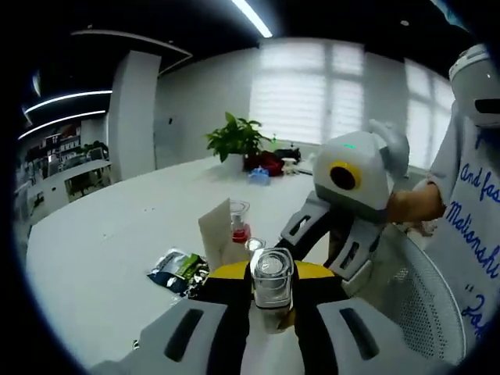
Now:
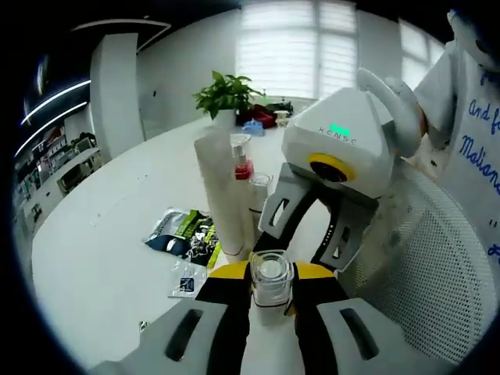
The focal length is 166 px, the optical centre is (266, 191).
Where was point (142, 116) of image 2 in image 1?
[156, 141]
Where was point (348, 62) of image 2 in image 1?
[355, 108]
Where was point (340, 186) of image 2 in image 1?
moved
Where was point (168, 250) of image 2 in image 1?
[168, 286]
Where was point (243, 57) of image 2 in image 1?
[257, 98]
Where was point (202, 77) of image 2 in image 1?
[217, 113]
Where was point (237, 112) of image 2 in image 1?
[246, 156]
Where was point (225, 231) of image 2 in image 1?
hidden
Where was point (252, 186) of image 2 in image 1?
[247, 249]
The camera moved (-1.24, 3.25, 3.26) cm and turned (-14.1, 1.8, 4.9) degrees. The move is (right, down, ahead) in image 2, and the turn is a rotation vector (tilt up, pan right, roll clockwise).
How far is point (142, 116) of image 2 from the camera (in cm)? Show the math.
Match in image 1: (156, 141)
Lens distortion: too large to triangulate
Estimated depth ≈ 240.1 cm
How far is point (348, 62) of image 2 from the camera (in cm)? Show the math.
Match in image 1: (355, 108)
Lens distortion: too large to triangulate
Estimated depth ≈ 146.8 cm
